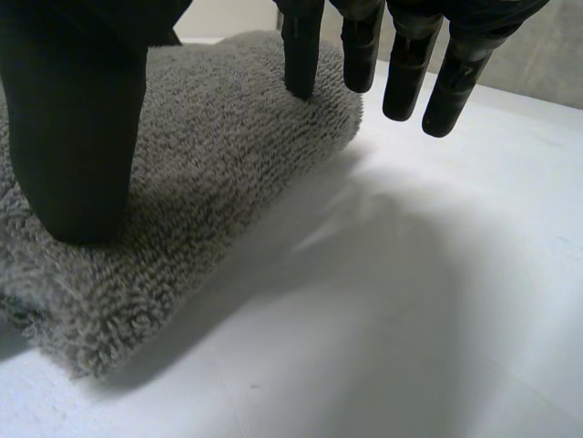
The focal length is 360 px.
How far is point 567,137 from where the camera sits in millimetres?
405

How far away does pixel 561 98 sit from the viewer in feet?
1.686

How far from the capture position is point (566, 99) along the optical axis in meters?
0.510

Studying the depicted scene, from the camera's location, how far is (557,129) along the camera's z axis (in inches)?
16.71

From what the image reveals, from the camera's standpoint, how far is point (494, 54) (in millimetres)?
559

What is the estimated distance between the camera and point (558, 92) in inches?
20.22

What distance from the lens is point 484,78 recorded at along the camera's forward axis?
1.899 feet

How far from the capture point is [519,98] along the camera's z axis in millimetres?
528
